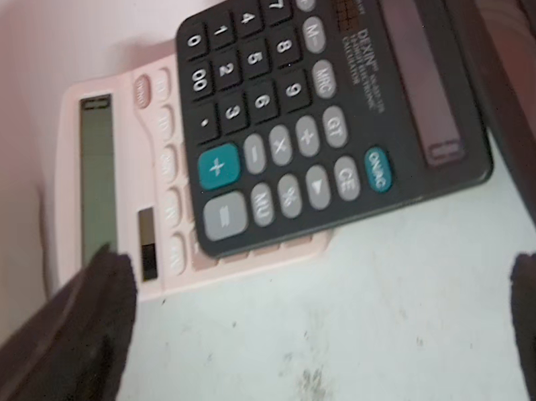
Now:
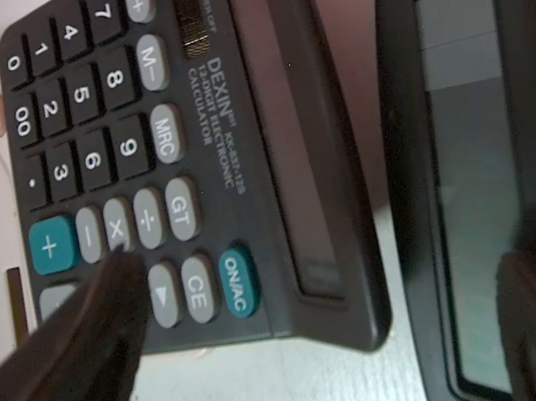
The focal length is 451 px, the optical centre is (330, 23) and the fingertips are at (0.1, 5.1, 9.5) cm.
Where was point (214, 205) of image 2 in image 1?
[358, 123]
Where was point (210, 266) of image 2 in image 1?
[356, 161]
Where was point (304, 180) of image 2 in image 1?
[432, 92]
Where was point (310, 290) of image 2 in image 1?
[434, 164]
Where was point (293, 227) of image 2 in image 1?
[420, 129]
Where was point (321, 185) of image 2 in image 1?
[445, 92]
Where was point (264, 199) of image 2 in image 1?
[400, 112]
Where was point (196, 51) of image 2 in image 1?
[347, 27]
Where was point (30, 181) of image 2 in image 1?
[202, 122]
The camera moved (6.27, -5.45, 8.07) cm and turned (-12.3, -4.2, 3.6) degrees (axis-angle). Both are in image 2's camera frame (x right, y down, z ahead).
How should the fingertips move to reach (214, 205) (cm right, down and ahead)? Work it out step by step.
Match in image 1: (358, 123)
Lens distortion: small
Without the rotation = (358, 123) rotated by (12.3, 4.2, -3.6) degrees = (394, 22)
Parallax in y = 22 − 205 = -183 px
Pixels from centre = 22 − 23 = -1 px
Depth = (focal length × move down − pixels from centre × move ahead) / parallax = (451 × (-5.45) − (-1) × 8.07) / (-183) = (-2457.95 − (-8.07)) / (-183) = -2449.88 / (-183) = 13.4 cm
Right of the camera ≈ -3.4 cm
Down from the camera ≈ 5.0 cm
Offset = (right, down, depth) − fingertips = (-3.4, 5.0, 13.4) − (0.1, 5.1, 9.5) = (-3.5, -0.1, 3.9) cm
Is that point where the fingertips would close? no
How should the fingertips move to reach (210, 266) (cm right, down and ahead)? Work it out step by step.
Match in image 1: (356, 161)
Lens distortion: small
Without the rotation = (356, 161) rotated by (12.3, 4.2, -3.6) degrees = (393, 58)
Parallax in y = 58 − 266 = -208 px
Pixels from centre = 58 − 23 = 35 px
Depth = (focal length × move down − pixels from centre × move ahead) / parallax = (451 × (-5.45) − 35 × 8.07) / (-208) = (-2457.95 − 282.45) / (-208) = -2740.4 / (-208) = 13.2 cm
Right of the camera ≈ -3.5 cm
Down from the camera ≈ 6.6 cm
Offset = (right, down, depth) − fingertips = (-3.5, 6.6, 13.2) − (0.1, 5.1, 9.5) = (-3.6, 1.5, 3.7) cm
Is that point where the fingertips would close? no
